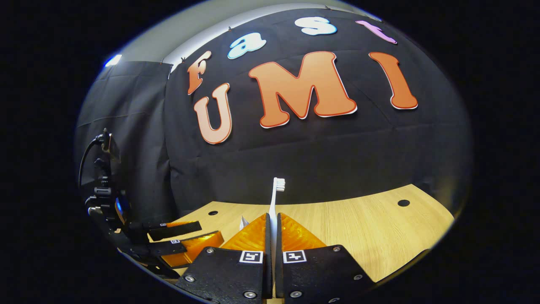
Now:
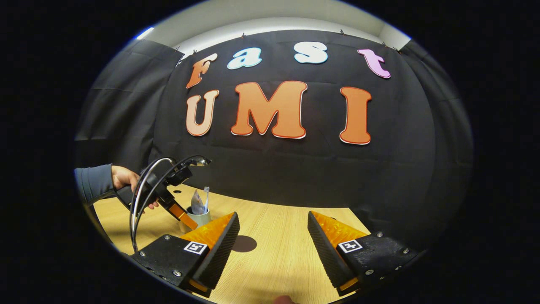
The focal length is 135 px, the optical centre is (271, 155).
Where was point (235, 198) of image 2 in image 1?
[286, 205]
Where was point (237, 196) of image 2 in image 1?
[288, 202]
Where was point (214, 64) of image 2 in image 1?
[210, 61]
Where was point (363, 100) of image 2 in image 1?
[394, 63]
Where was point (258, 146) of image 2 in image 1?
[301, 135]
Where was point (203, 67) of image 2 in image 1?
[200, 67]
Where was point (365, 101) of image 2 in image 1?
[395, 64]
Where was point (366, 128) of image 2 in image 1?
[410, 91]
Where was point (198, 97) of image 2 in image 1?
[206, 99]
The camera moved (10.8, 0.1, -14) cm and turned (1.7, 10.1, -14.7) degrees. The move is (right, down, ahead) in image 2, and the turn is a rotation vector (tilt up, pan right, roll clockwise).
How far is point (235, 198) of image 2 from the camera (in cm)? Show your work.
Match in image 1: (286, 205)
Lens distortion: too large to triangulate
Depth by eye ≈ 65.7 cm
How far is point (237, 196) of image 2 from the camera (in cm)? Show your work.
Match in image 1: (288, 202)
Lens distortion: too large to triangulate
Depth by eye ≈ 67.6 cm
